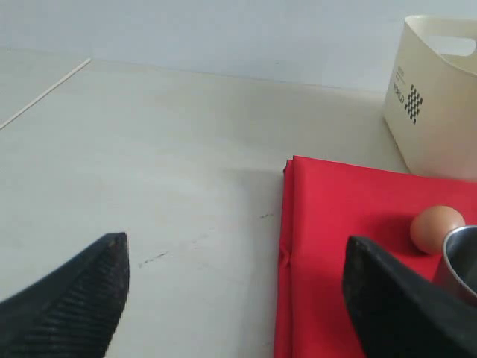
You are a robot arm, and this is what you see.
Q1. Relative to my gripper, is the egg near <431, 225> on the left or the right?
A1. It's right for the egg near <431, 225>.

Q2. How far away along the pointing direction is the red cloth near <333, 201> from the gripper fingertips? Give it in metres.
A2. 0.226 metres from the fingertips.

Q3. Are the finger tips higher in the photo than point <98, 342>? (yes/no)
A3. Yes.

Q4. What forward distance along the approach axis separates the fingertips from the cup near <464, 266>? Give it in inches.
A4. About 4.6 inches along the axis.

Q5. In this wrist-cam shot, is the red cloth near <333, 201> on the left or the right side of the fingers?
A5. That's right.

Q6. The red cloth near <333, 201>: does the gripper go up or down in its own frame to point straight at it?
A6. Move down.

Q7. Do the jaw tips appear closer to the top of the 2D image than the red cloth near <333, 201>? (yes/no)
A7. No.

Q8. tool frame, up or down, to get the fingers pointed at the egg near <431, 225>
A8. Move down.

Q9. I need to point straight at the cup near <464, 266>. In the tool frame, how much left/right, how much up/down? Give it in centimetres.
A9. Move the gripper 15.7 centimetres right and 8.7 centimetres down.

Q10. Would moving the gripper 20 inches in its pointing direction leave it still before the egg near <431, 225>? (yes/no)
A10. no

